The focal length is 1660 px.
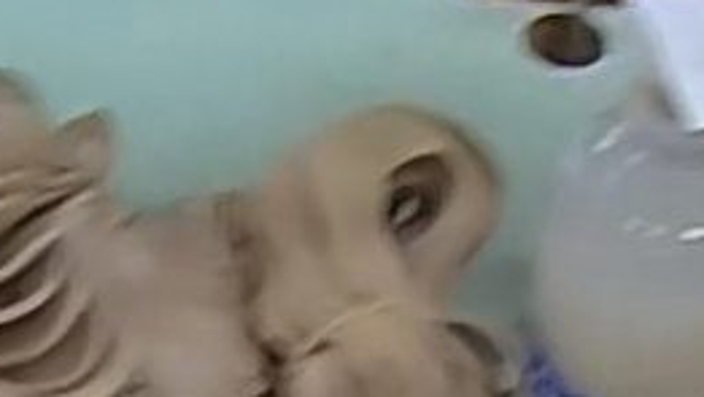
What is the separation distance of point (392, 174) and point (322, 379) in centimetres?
6.0

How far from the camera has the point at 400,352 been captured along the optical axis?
435mm

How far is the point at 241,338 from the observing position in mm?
464

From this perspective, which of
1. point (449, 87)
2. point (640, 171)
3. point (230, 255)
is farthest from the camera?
point (449, 87)

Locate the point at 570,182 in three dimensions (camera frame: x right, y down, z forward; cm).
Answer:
(5.4, -0.4, 40.5)

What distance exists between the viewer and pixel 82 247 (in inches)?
17.23

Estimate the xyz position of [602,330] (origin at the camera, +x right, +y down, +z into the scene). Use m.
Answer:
(0.063, 0.033, 0.411)

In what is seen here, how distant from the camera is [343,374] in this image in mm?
441

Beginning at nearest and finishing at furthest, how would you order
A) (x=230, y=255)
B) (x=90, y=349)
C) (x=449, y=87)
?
(x=90, y=349) → (x=230, y=255) → (x=449, y=87)

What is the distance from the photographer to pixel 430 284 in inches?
18.09

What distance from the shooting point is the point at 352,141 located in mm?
455

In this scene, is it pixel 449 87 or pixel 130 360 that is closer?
pixel 130 360

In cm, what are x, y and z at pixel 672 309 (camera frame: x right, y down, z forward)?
(7.8, 2.7, 40.0)

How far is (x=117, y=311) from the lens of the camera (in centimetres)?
43.5

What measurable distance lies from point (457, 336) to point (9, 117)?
0.135 metres

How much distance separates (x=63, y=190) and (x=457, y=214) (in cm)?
10.7

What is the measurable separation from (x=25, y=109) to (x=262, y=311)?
0.085m

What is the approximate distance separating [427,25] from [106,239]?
0.740 ft

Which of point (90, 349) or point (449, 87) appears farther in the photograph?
point (449, 87)

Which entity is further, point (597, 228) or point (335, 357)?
point (335, 357)

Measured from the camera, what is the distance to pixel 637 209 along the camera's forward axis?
38.9 centimetres

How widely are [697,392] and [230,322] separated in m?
0.133

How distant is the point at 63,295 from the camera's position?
1.403 feet
